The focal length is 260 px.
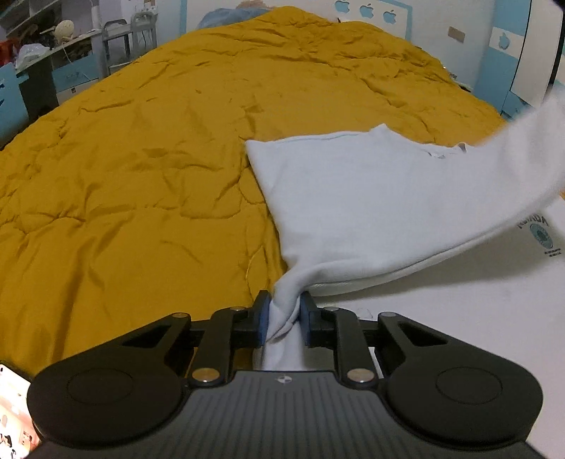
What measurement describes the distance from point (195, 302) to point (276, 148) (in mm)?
193

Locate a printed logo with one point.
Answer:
[541,235]

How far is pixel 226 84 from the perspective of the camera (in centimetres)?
47.3

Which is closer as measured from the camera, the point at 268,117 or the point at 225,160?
the point at 225,160

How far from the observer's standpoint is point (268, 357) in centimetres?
12.8

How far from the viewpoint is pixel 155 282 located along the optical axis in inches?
6.24

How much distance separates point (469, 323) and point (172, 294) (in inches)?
8.27

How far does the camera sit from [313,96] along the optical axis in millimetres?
439

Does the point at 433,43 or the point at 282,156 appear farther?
the point at 433,43

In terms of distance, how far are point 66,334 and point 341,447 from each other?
0.593ft

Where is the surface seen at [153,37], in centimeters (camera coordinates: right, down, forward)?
(-83.6, -129.5, 118.6)

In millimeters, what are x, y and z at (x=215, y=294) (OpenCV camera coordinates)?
(-42, 36, 159)

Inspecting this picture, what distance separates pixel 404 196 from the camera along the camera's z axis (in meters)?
0.219

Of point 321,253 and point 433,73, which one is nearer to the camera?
point 321,253

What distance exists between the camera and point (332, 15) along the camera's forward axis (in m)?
1.215

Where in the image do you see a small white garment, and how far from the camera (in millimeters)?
[371,197], 217 millimeters

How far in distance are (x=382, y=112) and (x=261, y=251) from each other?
39.5cm

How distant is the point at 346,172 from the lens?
25.6cm

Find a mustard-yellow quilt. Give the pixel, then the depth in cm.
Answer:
(141, 176), 23.5 cm

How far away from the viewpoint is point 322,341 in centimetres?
10.0
